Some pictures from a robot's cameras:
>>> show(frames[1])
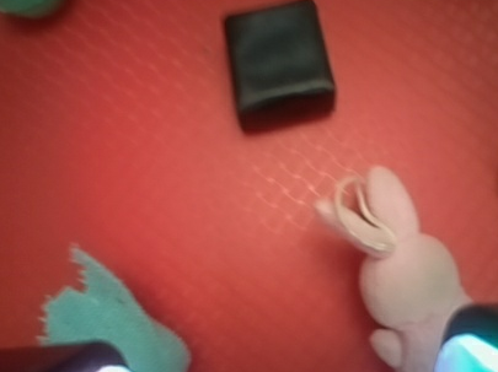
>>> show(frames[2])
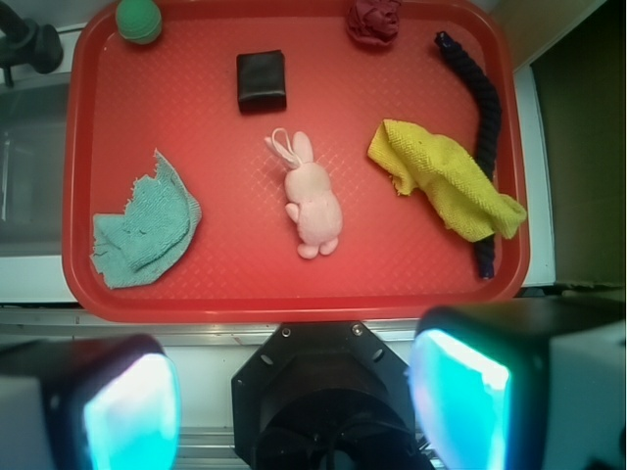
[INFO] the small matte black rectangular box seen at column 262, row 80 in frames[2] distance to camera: 11 in
